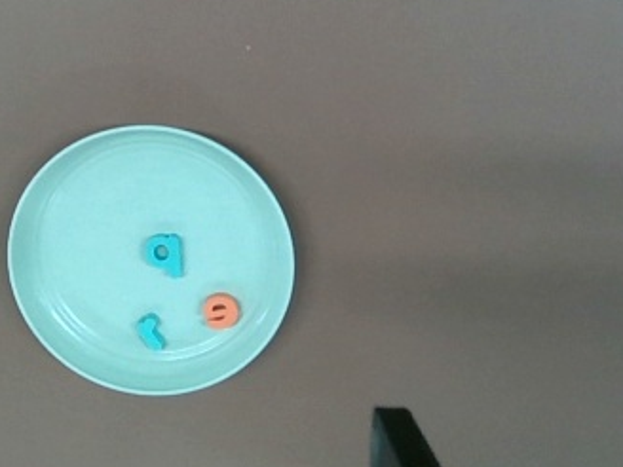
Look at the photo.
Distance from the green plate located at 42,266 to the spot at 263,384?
roughly 184 millimeters
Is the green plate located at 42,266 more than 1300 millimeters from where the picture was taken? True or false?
false
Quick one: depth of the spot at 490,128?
roughly 501 millimeters
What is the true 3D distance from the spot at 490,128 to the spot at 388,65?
roughly 80 millimeters
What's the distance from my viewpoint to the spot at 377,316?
roughly 544 millimeters
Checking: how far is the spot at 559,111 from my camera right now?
roughly 500 millimeters
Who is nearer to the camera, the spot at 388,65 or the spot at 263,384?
the spot at 388,65
